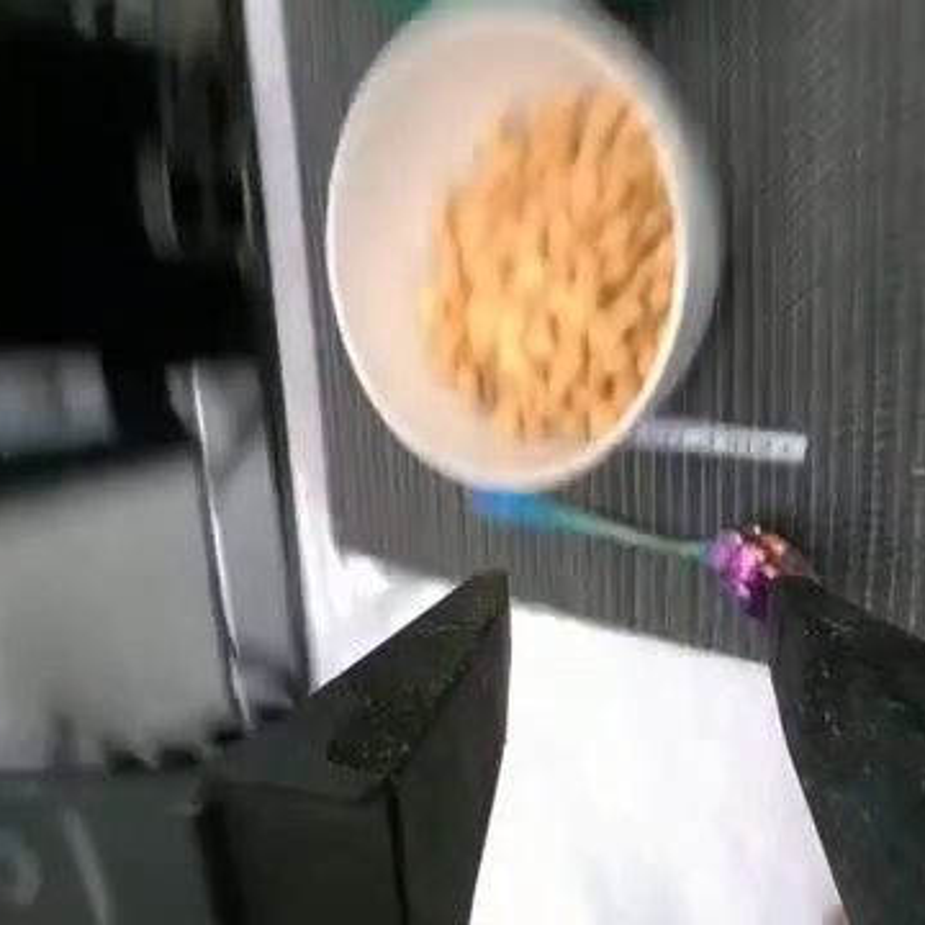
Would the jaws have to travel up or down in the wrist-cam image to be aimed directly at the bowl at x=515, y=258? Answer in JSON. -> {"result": "up"}
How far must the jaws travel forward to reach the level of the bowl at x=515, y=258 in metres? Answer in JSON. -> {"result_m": 0.226}
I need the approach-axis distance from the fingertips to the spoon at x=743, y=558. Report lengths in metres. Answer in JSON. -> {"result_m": 0.185}
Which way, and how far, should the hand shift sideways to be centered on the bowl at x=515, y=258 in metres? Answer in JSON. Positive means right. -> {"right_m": -0.031}
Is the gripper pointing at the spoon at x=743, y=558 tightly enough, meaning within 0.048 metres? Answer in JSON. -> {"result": false}
